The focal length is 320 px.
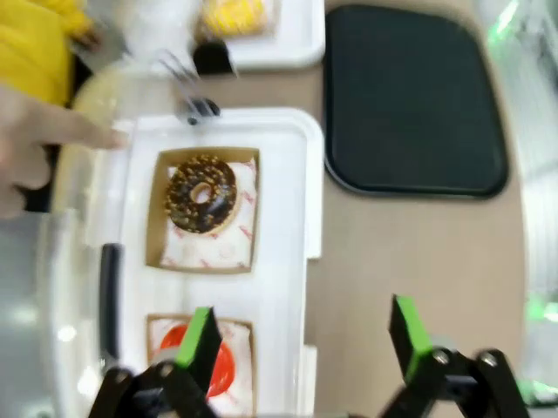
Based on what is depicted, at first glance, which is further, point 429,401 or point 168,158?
point 168,158

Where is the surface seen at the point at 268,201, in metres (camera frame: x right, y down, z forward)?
(-0.013, -0.015, 0.378)

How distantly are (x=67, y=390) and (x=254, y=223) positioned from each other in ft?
1.20

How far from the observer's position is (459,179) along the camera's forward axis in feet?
1.20

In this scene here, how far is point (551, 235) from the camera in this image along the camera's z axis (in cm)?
45.2

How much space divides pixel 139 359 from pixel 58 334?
0.12 metres

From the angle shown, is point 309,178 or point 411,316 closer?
point 411,316

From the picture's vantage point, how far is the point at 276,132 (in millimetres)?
390

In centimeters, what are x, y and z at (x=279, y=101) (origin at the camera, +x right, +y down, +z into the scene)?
(0.1, -15.0, 40.6)

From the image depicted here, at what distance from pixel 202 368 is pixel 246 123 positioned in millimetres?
320

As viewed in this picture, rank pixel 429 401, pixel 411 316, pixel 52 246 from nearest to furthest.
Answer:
pixel 429 401 → pixel 411 316 → pixel 52 246

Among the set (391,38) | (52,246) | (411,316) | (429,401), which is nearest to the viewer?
(429,401)

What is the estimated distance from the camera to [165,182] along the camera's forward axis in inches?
14.75

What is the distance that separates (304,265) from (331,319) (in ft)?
0.24

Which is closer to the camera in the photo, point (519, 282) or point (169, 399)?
point (169, 399)

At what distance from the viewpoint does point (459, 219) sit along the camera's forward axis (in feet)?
1.17

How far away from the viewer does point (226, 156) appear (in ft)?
1.24

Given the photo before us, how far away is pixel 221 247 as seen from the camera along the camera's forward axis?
1.207 ft

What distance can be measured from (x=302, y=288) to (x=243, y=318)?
0.08 m

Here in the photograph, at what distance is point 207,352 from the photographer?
0.12m

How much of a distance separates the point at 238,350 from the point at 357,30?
47.8cm

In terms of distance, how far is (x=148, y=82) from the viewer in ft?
1.40

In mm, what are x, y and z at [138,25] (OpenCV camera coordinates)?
(-252, -337, 456)
